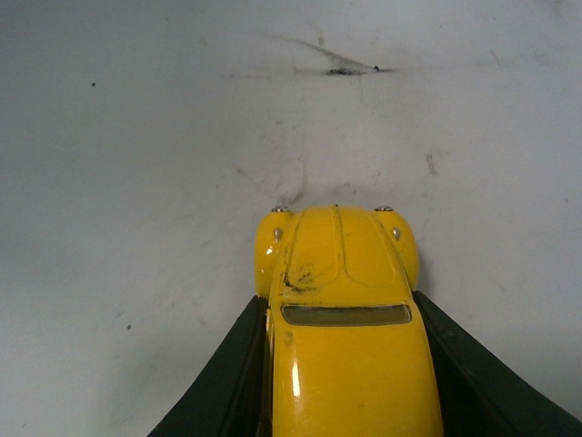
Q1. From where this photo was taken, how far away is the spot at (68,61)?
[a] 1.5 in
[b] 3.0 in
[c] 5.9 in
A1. [c]

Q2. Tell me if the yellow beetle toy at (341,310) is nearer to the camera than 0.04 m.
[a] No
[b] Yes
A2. [a]

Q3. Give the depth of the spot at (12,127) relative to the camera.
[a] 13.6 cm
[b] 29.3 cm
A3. [a]

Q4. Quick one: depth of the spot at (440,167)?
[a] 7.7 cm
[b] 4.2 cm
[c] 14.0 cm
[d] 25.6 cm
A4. [c]

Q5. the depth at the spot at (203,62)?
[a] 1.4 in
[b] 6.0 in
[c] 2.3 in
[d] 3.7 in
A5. [b]

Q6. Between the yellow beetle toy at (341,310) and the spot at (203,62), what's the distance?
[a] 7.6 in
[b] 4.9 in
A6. [b]

